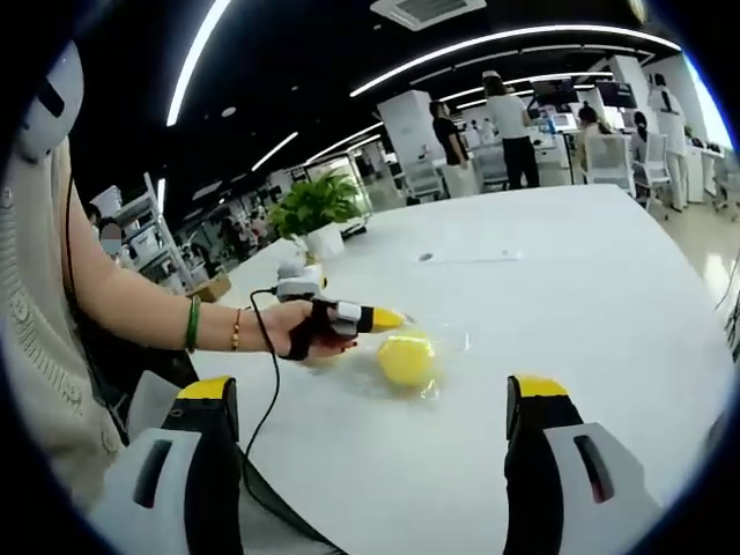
Q1. How wide should I open the fingers to get around the round yellow block? A rough figure will do. Tell me briefly.
A1. 7 cm

Q2. Is the potted plant or the round yellow block the nearer one? Tell me briefly.
A2. Pretty sure it's the round yellow block.

